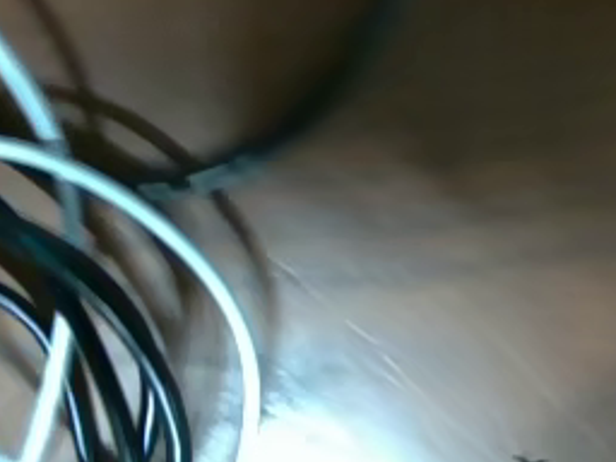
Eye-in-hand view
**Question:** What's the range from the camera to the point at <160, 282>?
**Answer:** It's 14.9 centimeters away.

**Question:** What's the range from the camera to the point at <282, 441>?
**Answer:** It's 15.4 centimeters away.

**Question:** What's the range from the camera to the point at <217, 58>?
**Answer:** It's 14.1 centimeters away.

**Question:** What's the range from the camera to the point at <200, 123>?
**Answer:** It's 14.3 centimeters away.

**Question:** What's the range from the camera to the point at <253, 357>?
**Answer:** It's 14.6 centimeters away.

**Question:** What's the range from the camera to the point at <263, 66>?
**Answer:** It's 14.1 centimeters away.

